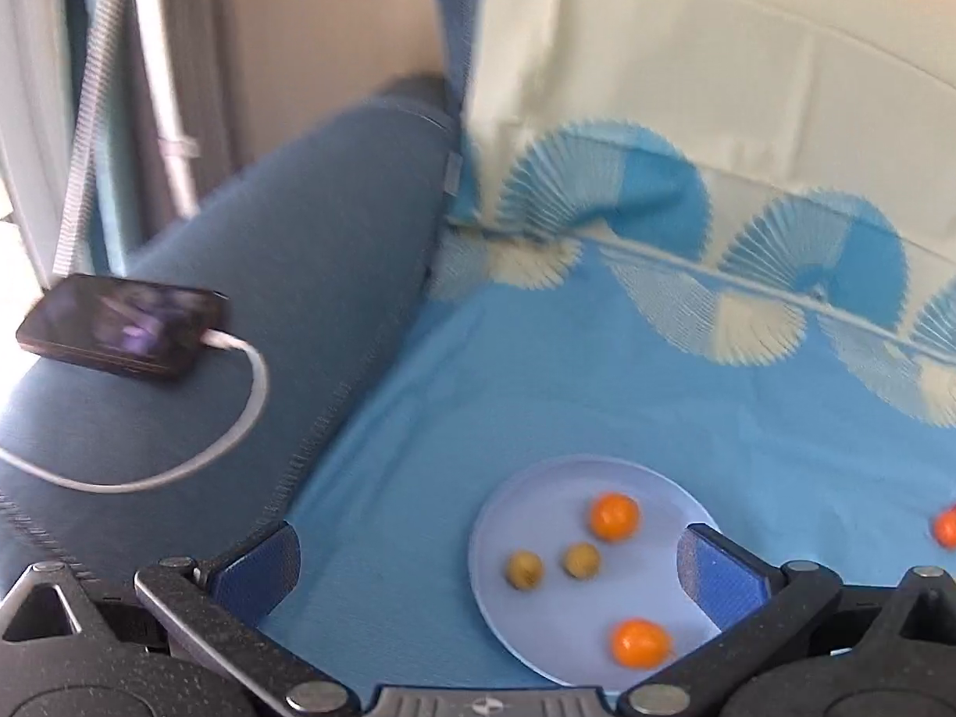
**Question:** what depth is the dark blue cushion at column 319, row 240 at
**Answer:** 457 millimeters.

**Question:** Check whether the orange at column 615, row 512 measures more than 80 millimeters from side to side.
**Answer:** No.

